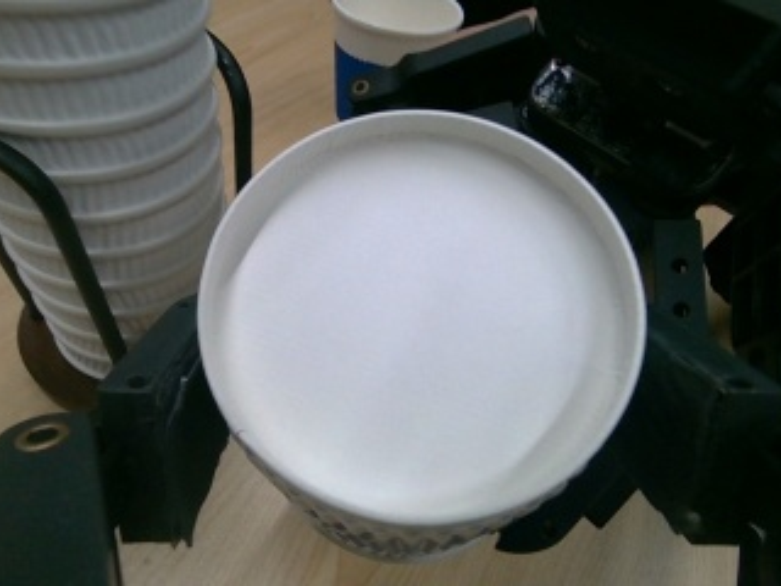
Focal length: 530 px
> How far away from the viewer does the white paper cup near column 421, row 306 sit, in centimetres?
~7.2 centimetres
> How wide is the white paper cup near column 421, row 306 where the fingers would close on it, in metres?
~0.057 metres
